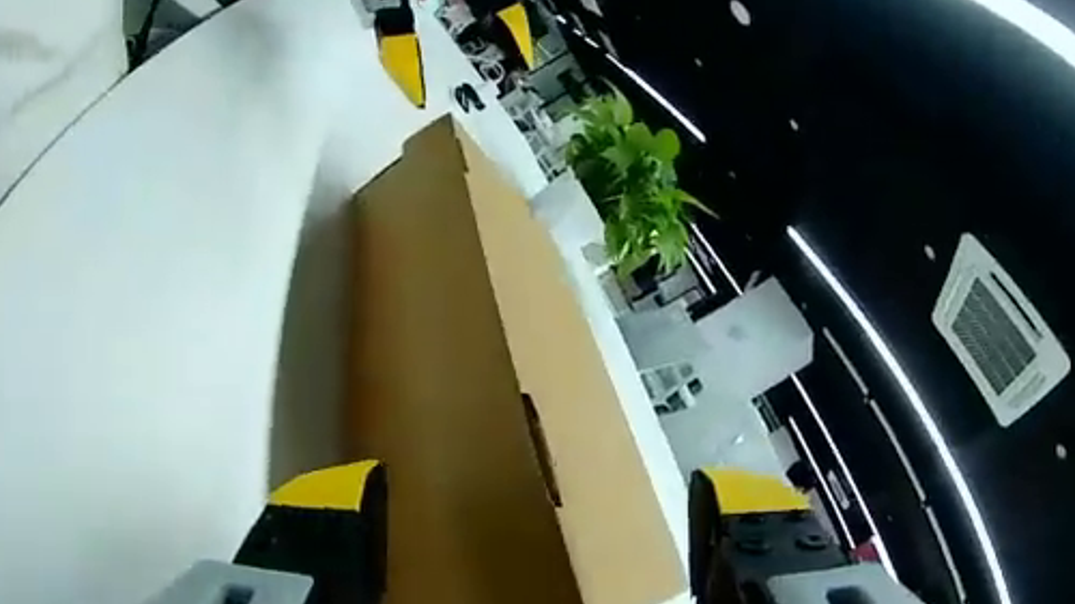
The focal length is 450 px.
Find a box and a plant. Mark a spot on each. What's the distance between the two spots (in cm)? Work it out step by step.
Box: pixel (532, 540), depth ≈ 11.8 cm
Plant: pixel (622, 162), depth ≈ 78.7 cm
Difference in the image plane ≈ 32.5 cm
Depth difference = 78.7 − 11.8 = 66.9 cm
Total distance = √(difference in the image plane² + depth difference²) = √(32.5² + 66.9²) = 74.4 cm
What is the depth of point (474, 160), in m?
0.28
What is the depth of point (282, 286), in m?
0.20
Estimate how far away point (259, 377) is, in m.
0.16
